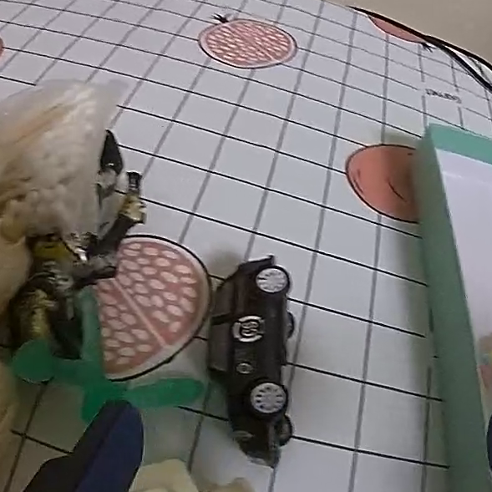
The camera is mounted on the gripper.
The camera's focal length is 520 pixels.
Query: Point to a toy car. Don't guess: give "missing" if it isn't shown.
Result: (254, 350)
